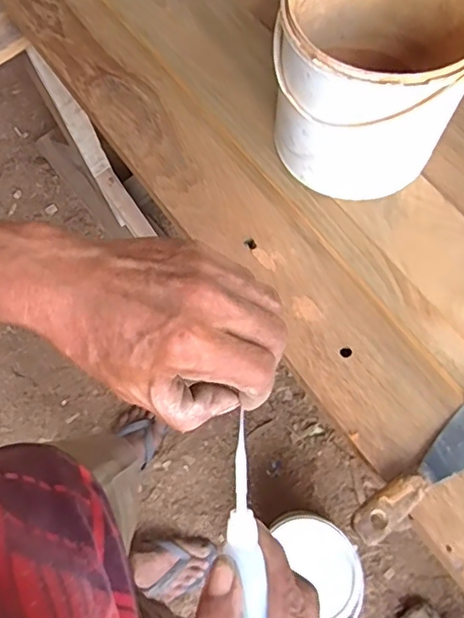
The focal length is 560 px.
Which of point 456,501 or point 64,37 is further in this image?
point 64,37

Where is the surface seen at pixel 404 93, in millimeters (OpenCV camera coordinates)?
(160, -200, 509)

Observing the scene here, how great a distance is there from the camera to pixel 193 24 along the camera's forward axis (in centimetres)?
70.1

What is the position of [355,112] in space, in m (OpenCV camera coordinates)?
(0.113, -0.180, 0.503)

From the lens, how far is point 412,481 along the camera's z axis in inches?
19.20

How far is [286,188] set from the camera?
0.61 meters

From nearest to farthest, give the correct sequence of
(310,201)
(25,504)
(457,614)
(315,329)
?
1. (25,504)
2. (315,329)
3. (310,201)
4. (457,614)

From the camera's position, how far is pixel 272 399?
1.32 meters

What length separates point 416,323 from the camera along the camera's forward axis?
1.863ft

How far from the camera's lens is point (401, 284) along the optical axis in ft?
1.90

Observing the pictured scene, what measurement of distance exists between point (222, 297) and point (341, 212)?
368 millimetres

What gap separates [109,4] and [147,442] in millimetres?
913

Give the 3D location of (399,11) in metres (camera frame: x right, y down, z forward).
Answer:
(0.172, -0.307, 0.562)

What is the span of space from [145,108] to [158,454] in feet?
2.84

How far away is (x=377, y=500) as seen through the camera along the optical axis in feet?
1.58

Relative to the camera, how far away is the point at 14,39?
2.434ft

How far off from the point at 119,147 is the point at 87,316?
1.337ft

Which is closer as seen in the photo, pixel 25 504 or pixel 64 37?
pixel 25 504

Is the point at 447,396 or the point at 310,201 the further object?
the point at 310,201

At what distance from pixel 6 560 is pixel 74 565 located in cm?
8.0

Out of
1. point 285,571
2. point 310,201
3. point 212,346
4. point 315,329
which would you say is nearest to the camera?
point 212,346

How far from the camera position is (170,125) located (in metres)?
0.64

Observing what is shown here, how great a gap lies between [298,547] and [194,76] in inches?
32.43
